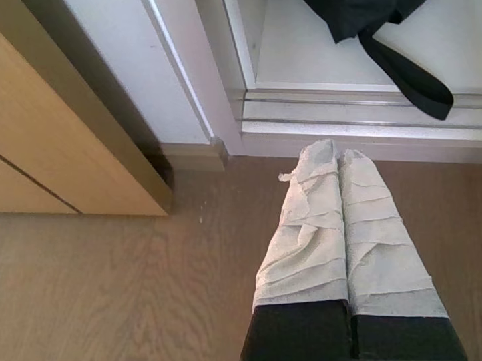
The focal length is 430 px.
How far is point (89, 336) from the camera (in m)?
0.672
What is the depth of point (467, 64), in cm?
76.4
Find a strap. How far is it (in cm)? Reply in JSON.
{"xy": [423, 88], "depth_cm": 73.0}
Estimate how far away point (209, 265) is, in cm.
71.4
